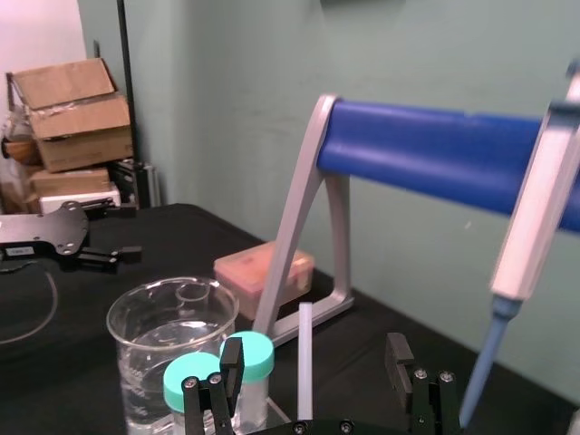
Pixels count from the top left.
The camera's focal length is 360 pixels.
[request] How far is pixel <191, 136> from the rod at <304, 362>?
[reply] 135.0 centimeters
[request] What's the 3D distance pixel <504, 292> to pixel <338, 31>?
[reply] 74.6 centimeters
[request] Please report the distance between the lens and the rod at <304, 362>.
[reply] 17.8 centimeters
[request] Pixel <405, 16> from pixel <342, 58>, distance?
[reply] 16.5 centimeters
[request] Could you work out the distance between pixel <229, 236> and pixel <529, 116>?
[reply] 55.2 centimeters
